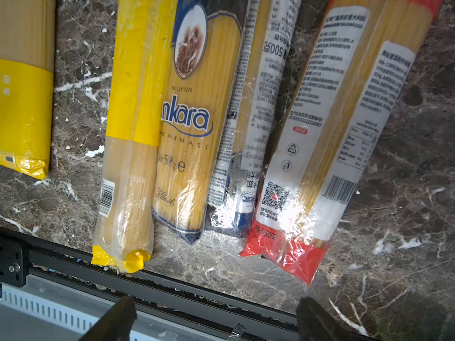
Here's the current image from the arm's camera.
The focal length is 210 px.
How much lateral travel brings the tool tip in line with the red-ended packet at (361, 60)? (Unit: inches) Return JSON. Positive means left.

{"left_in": -4.8}

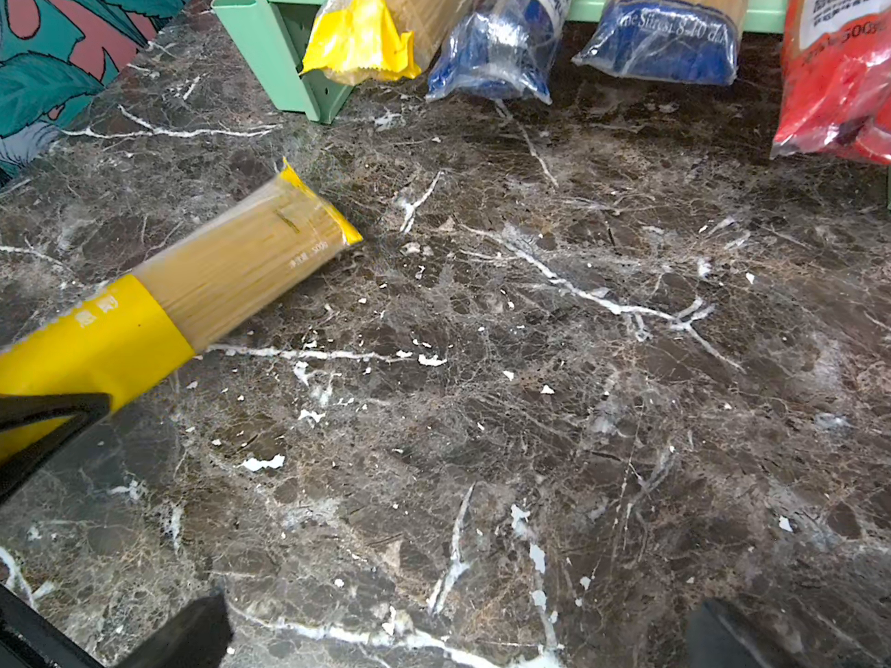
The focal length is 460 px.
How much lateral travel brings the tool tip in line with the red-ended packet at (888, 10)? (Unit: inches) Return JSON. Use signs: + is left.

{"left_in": -7.1}

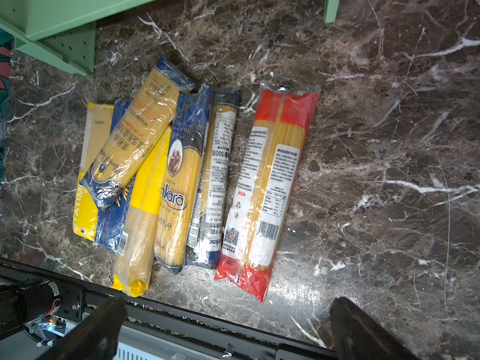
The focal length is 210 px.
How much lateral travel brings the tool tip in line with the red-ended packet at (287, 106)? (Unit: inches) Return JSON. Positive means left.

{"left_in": -3.5}

